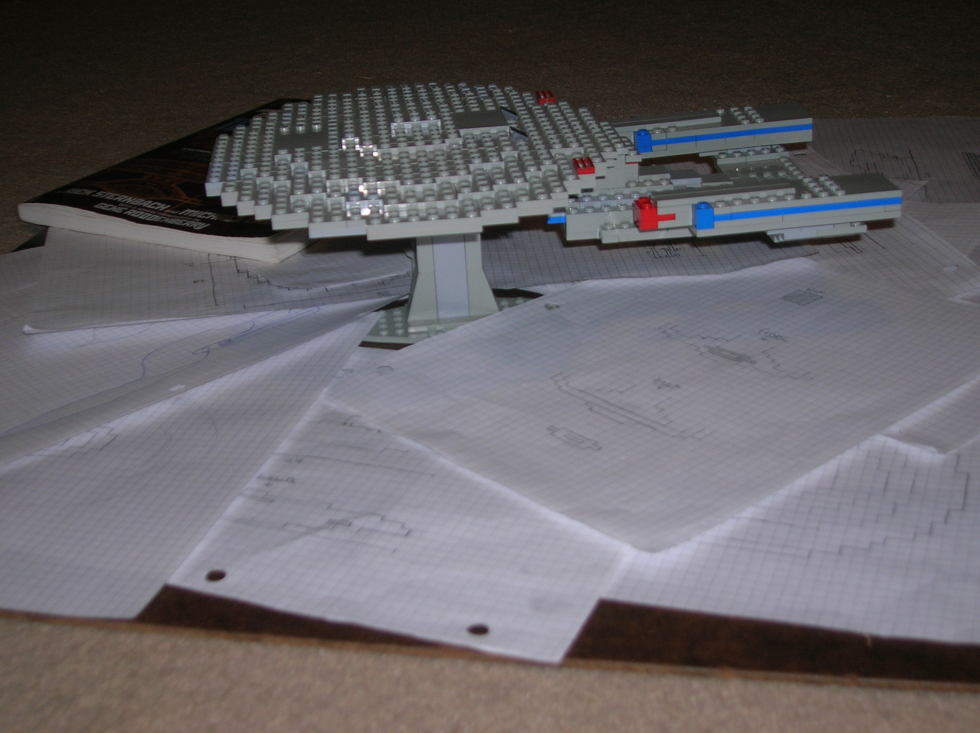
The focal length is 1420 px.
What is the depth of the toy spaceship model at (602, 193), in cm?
72.0
